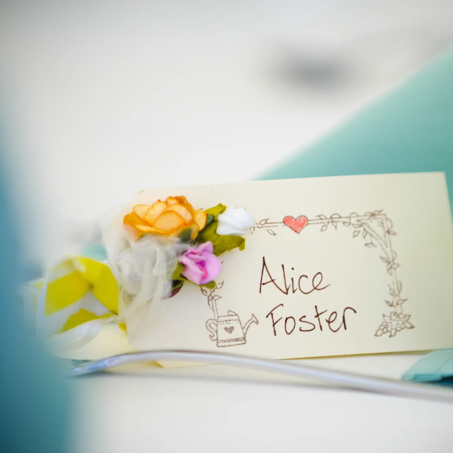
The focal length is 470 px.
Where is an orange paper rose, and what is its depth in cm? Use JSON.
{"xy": [165, 219], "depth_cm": 12.1}
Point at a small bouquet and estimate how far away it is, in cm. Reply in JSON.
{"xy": [135, 269], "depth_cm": 12.0}
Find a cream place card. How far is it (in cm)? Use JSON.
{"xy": [307, 271], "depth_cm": 13.3}
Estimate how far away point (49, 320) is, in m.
0.114
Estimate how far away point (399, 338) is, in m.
0.130
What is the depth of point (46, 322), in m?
0.114
